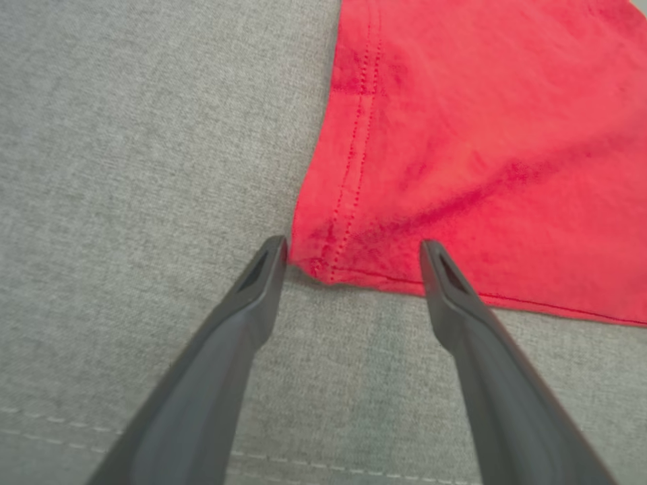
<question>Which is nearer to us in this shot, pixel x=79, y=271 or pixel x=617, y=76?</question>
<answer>The closer one is pixel x=79, y=271.</answer>
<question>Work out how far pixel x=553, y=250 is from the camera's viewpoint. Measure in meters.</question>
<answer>Depth: 0.131 m.</answer>
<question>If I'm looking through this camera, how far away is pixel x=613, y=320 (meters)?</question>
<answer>Close to 0.128 m.</answer>
